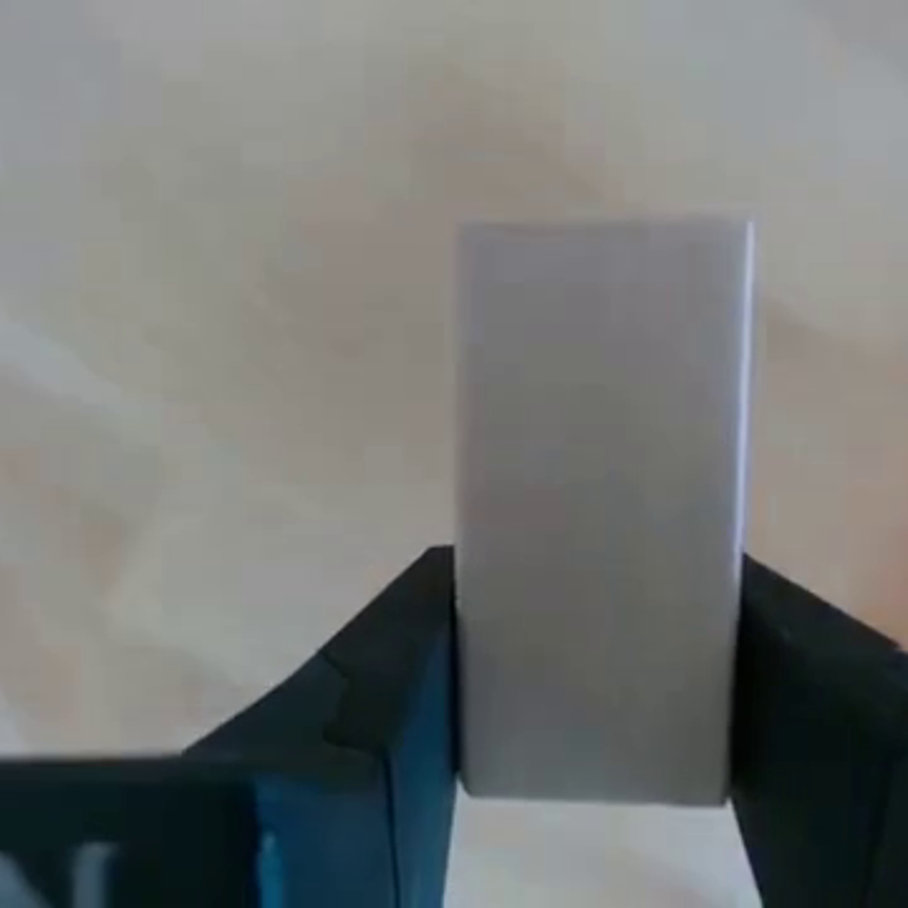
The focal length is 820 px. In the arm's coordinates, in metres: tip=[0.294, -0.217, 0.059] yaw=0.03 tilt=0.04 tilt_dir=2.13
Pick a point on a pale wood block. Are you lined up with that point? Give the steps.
Pale wood block: at (599, 505)
Where the gripper would land: (565, 593)
Offset right in the picture: about 0.001 m
Offset up in the picture: about 0.021 m
Picture right, in the arm's axes = (cos(yaw), sin(yaw)) = (cos(0.03), sin(0.03)) = (1.000, 0.030)
Picture up, in the arm's axes = (-sin(yaw), cos(yaw)) = (-0.030, 1.000)
Move = offset right * picture right + offset up * picture up = 0.001 * (1.000, 0.030) + 0.021 * (-0.030, 1.000) = (0.000, 0.021) m
Target = tip + move = (0.294, -0.217) + (0.000, 0.021) = (0.294, -0.196) m
Length of the move = sqrt(0.000^2 + 0.021^2) = 0.021 m
Lined up (within 0.02 m)? 0.021 >= 0.02, so no
